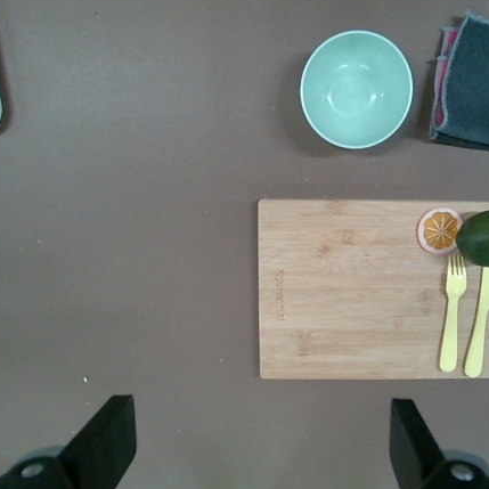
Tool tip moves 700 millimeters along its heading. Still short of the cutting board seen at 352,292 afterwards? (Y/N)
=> N
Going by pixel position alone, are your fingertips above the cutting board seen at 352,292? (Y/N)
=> N.
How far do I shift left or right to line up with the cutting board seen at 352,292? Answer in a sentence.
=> To line the gripper up with the cutting board seen at 352,292, it needs to move 87 millimeters to the right.
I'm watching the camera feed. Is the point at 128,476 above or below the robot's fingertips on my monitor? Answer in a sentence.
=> The point at 128,476 appears below the robot's fingertips in the photo.
